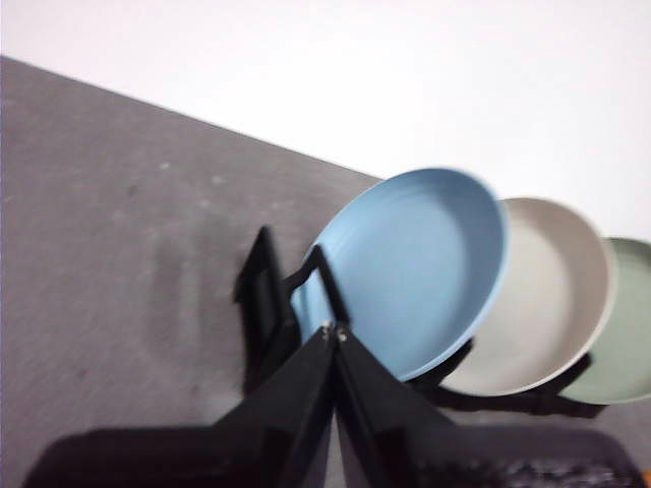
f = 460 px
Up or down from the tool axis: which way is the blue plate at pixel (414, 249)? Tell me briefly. You'd move down.
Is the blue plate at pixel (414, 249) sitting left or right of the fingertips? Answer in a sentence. For alignment with the blue plate at pixel (414, 249), the direction of travel is right.
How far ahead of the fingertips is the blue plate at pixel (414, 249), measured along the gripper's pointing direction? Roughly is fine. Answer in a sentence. Projected onto the approach axis, the distance from the fingertips to the blue plate at pixel (414, 249) comes to 27 cm.
